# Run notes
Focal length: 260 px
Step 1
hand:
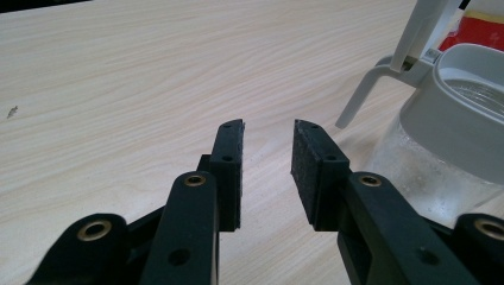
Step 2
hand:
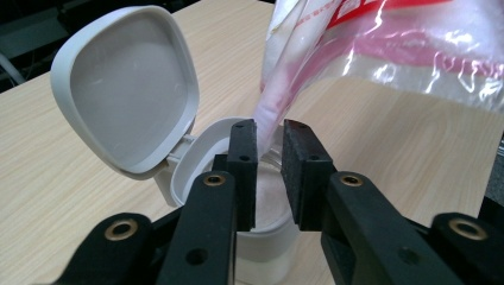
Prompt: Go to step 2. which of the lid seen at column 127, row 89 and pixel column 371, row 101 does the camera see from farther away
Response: I'd go with pixel column 371, row 101.

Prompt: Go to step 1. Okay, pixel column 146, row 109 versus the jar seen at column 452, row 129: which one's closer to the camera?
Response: the jar seen at column 452, row 129

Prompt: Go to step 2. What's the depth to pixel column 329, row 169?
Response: It's roughly 8.1 centimetres from the lens.

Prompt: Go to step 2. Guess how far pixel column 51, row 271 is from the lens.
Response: About 21.6 centimetres from the camera.

